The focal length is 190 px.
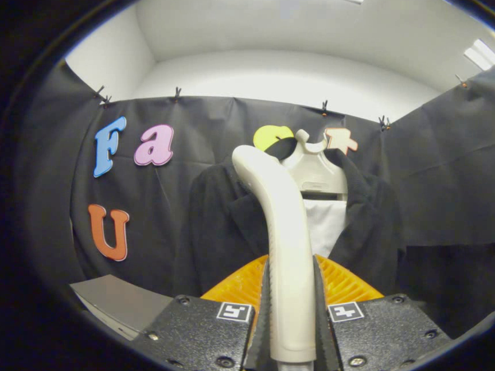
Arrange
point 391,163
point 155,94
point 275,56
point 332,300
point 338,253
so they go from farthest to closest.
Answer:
1. point 275,56
2. point 155,94
3. point 391,163
4. point 338,253
5. point 332,300

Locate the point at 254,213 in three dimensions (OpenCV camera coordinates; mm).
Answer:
(7, 42, 241)

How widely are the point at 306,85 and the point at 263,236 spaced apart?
46.32 inches

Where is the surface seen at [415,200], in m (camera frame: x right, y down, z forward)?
(0.700, 0.080, 0.541)

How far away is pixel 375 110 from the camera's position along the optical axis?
928 millimetres

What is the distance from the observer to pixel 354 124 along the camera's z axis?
32.71 inches

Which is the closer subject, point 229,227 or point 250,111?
point 229,227

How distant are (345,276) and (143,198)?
2.668 feet

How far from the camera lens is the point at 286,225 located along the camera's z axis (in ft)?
0.390

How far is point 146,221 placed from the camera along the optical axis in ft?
2.275

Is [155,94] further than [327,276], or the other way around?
[155,94]

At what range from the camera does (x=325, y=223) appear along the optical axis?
241mm

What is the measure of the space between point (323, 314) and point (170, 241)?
2.439 ft

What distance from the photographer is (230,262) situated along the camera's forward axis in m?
0.235

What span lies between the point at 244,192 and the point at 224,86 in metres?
0.977

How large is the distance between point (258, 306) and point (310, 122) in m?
0.895

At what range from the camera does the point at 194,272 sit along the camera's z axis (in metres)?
0.249

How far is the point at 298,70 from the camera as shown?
105.1 centimetres

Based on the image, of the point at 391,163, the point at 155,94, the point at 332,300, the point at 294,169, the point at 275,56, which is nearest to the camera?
the point at 332,300

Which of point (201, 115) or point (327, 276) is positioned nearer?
point (327, 276)

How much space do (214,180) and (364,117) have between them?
3.501ft

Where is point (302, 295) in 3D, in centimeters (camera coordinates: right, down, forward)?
(2.6, 7.2, 8.3)

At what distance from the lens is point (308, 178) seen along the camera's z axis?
0.908 ft
